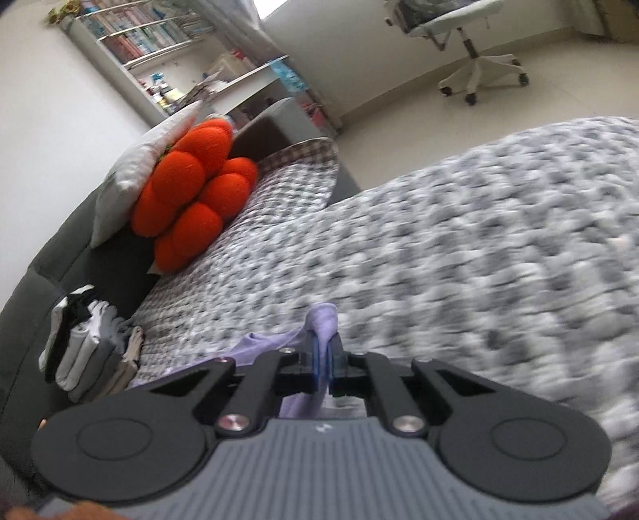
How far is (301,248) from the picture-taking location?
1.130 ft

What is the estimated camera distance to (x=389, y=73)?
1.787 meters

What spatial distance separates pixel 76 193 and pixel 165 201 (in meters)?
0.759

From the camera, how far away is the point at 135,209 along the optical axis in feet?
2.071

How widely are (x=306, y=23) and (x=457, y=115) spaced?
1.315 metres

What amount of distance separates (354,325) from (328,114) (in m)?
2.130

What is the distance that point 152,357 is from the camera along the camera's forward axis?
494 mm

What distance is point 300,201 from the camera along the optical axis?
0.631 meters

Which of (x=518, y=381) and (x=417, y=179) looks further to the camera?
(x=417, y=179)

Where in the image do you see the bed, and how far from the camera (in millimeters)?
(459, 224), 208 millimeters

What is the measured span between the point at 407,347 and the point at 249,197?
651 mm

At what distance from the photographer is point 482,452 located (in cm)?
4.3

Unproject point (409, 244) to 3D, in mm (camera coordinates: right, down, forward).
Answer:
(71, -17, 232)

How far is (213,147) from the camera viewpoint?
0.634 meters

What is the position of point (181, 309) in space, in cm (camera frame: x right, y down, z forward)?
(-26.2, 8.2, 51.2)

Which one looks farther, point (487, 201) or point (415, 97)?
point (415, 97)

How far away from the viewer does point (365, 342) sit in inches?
7.79

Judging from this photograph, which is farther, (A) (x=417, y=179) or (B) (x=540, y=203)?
(A) (x=417, y=179)
